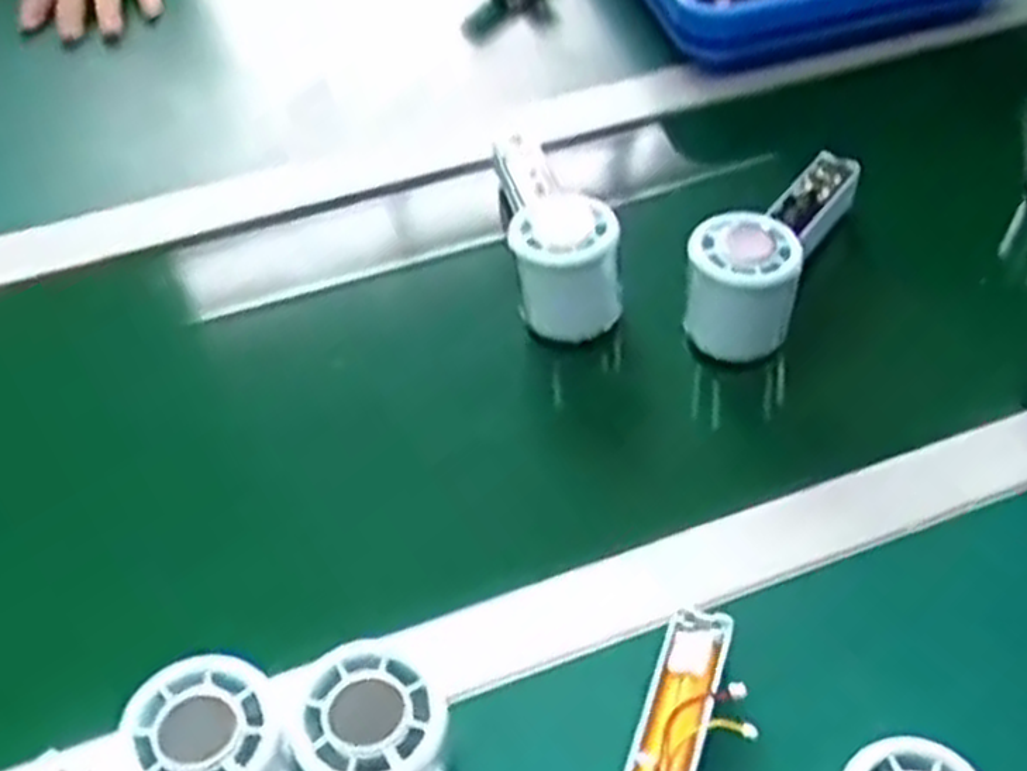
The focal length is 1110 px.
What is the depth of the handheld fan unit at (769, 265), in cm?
61.5
